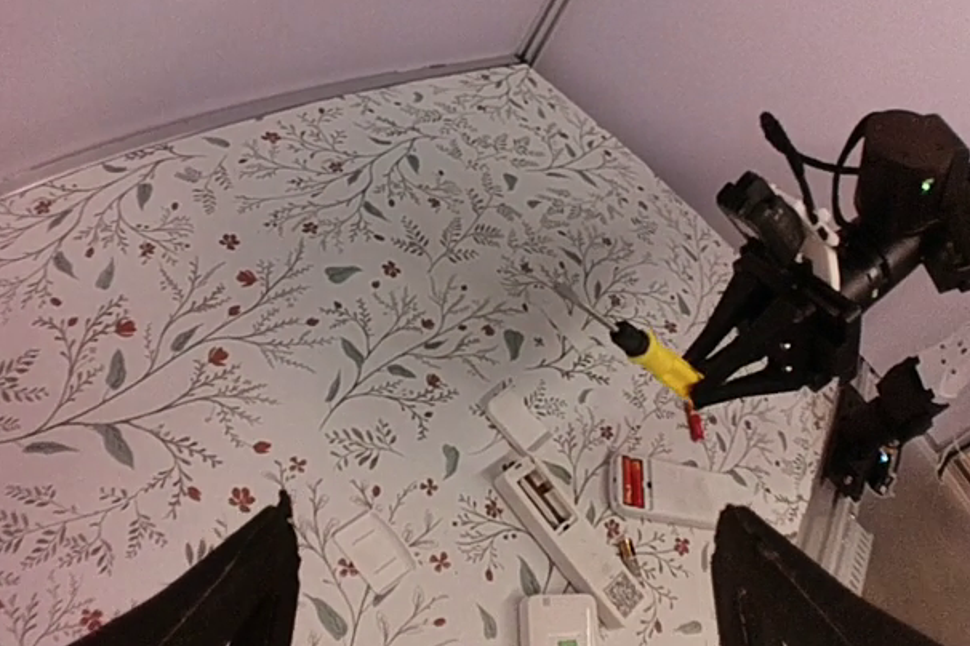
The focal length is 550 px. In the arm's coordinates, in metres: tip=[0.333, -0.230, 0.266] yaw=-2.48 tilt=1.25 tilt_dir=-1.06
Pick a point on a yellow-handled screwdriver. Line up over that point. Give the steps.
Yellow-handled screwdriver: pixel (639, 344)
Spot straight below the gripper: (318, 626)
Error right in the image ≈ 0.113 m
Error up in the image ≈ 0.132 m
Image right, in the arm's axes = (cos(yaw), sin(yaw)) = (cos(-2.48), sin(-2.48)) = (-0.789, -0.614)
Image up, in the arm's axes = (-sin(yaw), cos(yaw)) = (0.614, -0.789)
Move = error right * image right + error up * image up = 0.113 * (-0.789, -0.614) + 0.132 * (0.614, -0.789) = (-0.008, -0.174) m
Target = tip + move = (0.333, -0.230) + (-0.008, -0.174) = (0.325, -0.404) m
Distance to move = sqrt((-0.008)^2 + (-0.174)^2) = 0.174 m
Lined up before moving (within 0.02 m)? 0.174 >= 0.02, so no
